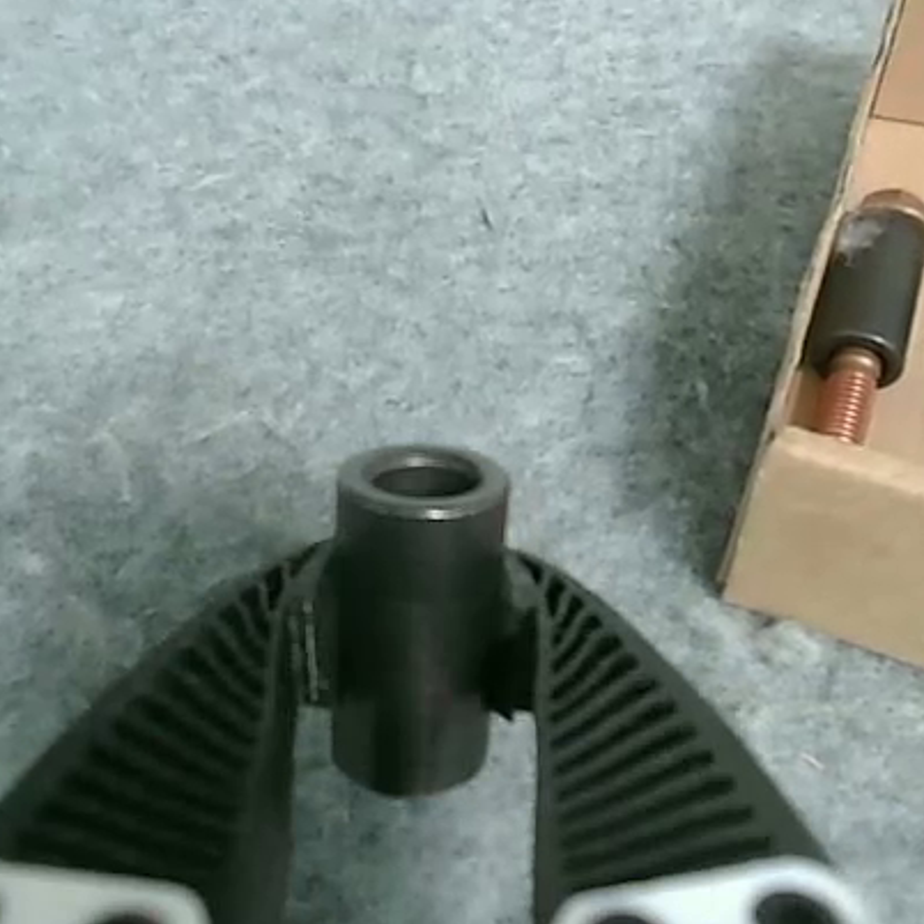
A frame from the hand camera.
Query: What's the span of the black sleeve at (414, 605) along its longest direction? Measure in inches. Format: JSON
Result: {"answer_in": 1.6}
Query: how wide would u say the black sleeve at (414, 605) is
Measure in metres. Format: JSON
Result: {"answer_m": 0.022}
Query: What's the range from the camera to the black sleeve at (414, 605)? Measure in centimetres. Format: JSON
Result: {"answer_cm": 11.3}
